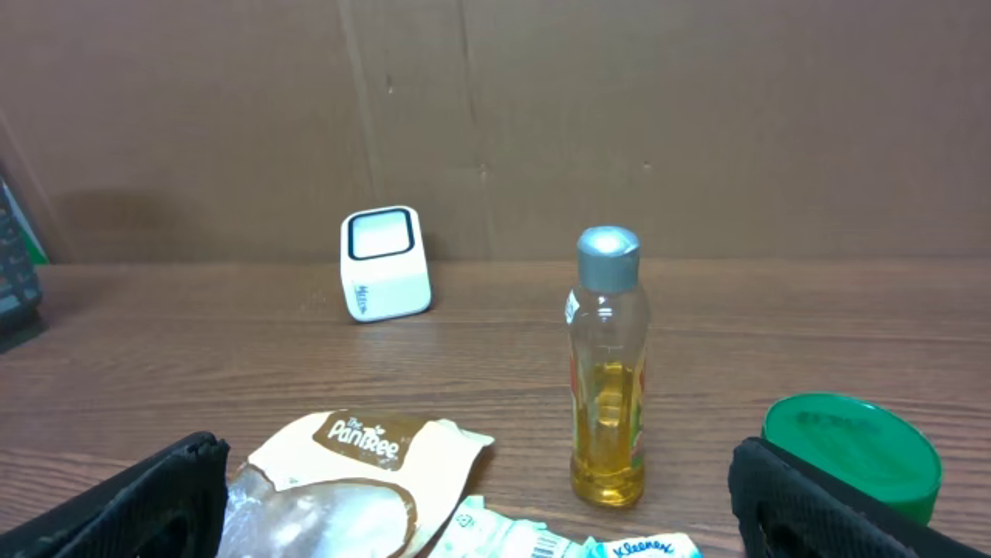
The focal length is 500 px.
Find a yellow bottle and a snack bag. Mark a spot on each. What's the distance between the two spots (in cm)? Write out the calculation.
Yellow bottle: pixel (607, 310), depth: about 25.2 cm
Snack bag: pixel (346, 489), depth: about 30.5 cm
Offset in the image plane: about 18.5 cm
Depth offset = 30.5 - 25.2 = 5.3 cm
Total distance = sqrt(offset in the image plane^2 + depth offset^2) = sqrt(18.5^2 + 5.3^2) = 19.2 cm
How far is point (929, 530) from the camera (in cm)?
6.1
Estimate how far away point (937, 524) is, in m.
0.267
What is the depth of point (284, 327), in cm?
54.9
